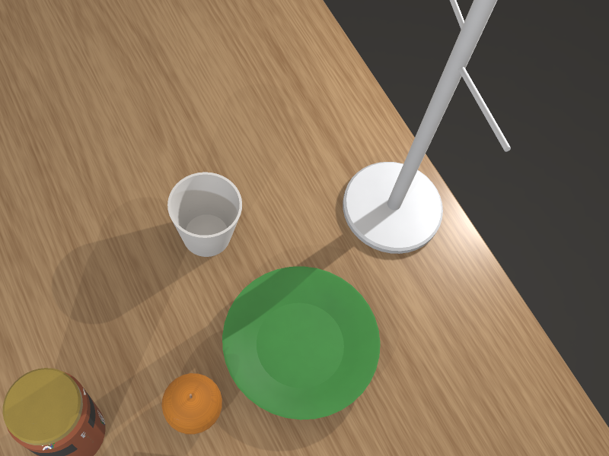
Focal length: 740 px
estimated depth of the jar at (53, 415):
656 mm.
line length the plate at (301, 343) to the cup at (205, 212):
200 mm.
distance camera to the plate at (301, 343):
848 mm.
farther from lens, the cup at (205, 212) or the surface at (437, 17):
The surface at (437, 17).
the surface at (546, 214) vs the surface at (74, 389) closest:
The surface at (74, 389).
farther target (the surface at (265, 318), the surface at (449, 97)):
The surface at (265, 318).
